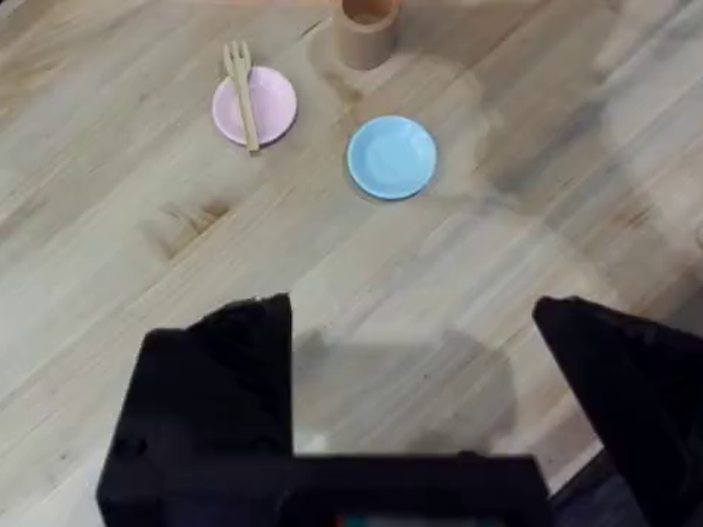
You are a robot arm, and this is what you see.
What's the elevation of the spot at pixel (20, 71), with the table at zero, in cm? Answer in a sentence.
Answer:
It's 0.0 centimeters up.
